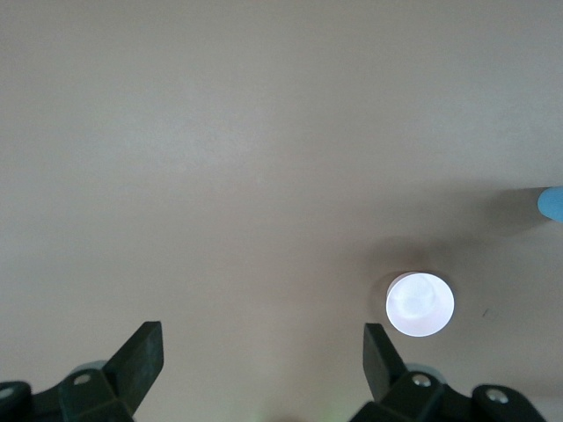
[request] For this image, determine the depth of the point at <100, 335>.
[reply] The depth is 694 mm.
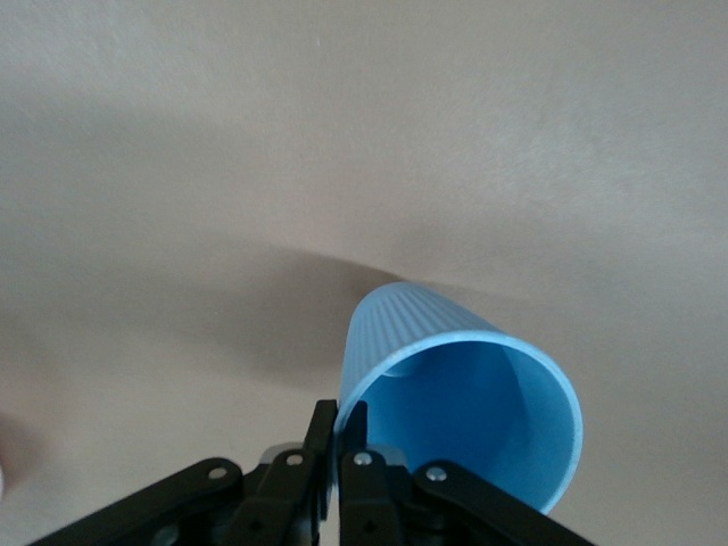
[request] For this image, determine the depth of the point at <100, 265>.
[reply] The depth is 236 mm.
